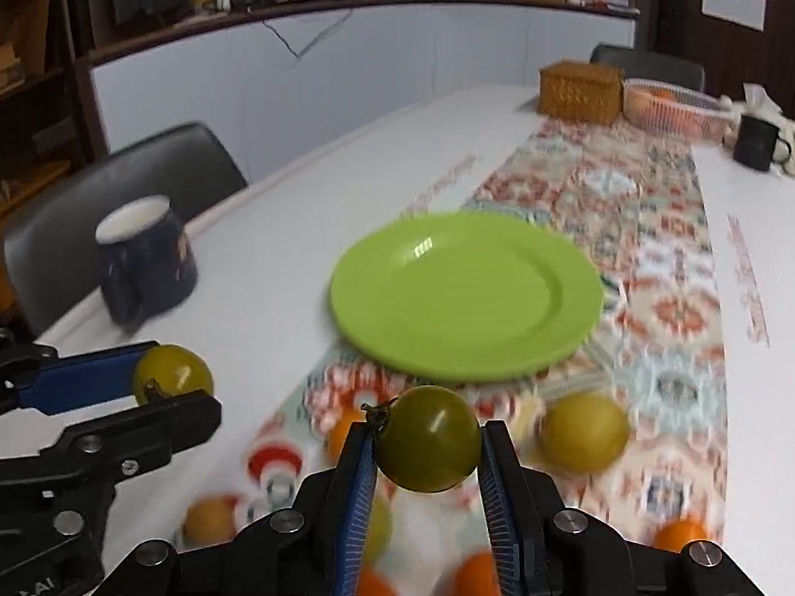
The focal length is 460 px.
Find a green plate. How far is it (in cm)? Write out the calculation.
Location: (463, 294)
Edge pixels: (330, 296), (602, 296)
Apparent size = 602 − 330 = 272 px
True size ≈ 21.2 cm
Distance = focal length × true size / apparent size = 460 × 21.2 / 272 = 35.9 cm
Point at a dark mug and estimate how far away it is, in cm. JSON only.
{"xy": [149, 267], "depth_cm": 33.9}
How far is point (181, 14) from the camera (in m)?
1.085
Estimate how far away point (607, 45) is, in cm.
115.0
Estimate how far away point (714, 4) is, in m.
1.493
